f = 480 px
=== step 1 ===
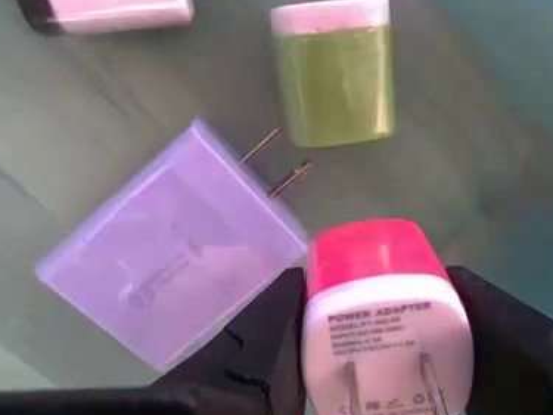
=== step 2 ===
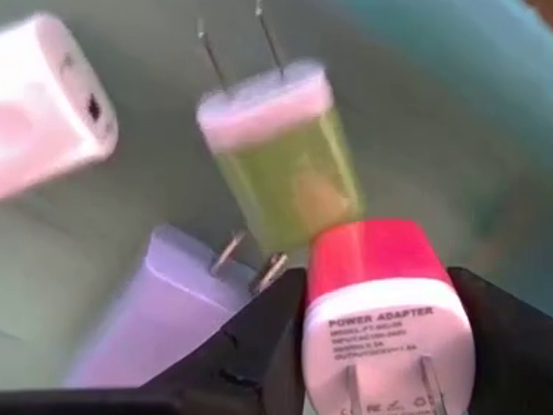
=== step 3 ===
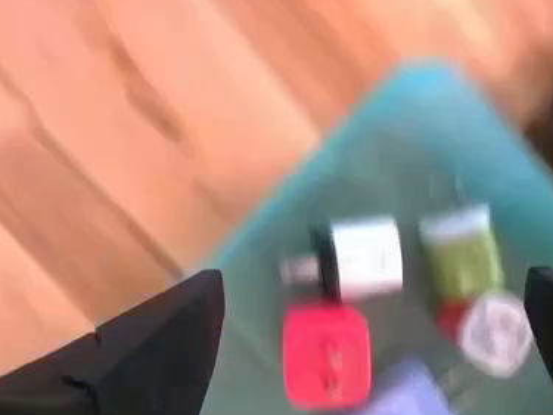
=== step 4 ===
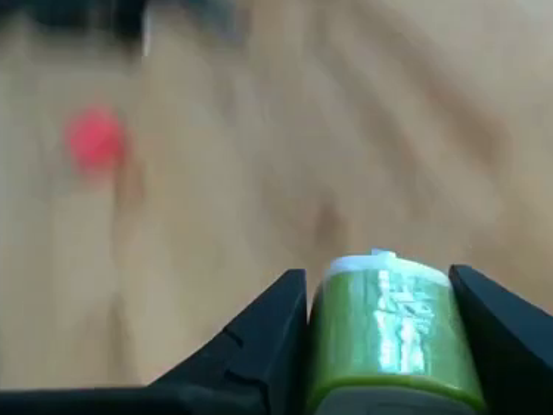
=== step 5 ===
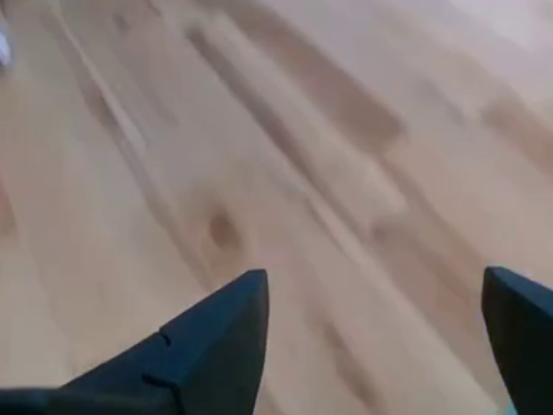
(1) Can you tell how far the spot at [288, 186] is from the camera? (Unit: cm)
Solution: Looks like 33.9 centimeters.
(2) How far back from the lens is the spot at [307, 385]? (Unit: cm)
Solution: Somewhere near 26.1 centimeters.
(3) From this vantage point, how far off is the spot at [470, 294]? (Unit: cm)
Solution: Roughly 27.0 centimeters.
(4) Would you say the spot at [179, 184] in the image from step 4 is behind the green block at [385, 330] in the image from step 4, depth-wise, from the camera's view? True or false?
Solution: true
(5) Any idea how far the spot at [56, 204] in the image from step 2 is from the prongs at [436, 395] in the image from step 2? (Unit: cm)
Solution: It comes to 10.3 centimeters.
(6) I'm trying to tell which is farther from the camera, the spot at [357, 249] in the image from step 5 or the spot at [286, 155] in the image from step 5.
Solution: The spot at [286, 155] in the image from step 5 sits farther back.
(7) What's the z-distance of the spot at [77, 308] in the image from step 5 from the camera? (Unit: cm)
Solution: That's 31.5 centimeters.
